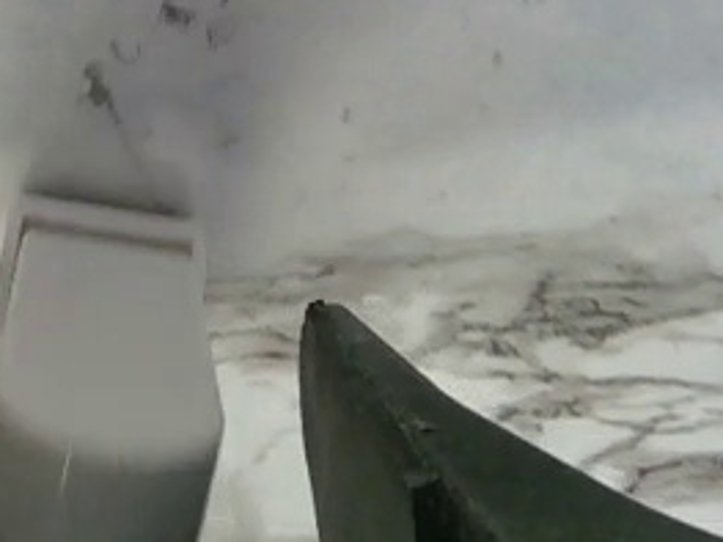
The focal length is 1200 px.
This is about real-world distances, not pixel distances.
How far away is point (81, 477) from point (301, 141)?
2.19 inches

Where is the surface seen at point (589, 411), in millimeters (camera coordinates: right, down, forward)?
(38, 23, 217)

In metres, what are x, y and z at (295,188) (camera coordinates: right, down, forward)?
(-0.010, -0.012, 0.170)

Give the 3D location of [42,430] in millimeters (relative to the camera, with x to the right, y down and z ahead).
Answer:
(-37, 18, 134)

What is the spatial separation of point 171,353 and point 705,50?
0.076 meters

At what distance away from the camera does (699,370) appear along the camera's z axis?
0.687 ft

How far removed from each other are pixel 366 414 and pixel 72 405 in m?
0.046

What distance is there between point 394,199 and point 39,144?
1.99 inches

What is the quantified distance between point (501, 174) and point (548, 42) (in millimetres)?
23

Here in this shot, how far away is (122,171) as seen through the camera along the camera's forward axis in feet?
0.541

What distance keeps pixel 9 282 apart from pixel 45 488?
41 millimetres

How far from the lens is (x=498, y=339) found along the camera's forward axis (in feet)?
0.655

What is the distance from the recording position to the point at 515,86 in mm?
158

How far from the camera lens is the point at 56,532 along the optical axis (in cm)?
13.3

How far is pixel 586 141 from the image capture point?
167 mm

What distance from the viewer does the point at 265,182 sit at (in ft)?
0.552

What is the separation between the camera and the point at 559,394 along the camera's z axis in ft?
0.697

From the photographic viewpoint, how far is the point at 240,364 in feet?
0.662
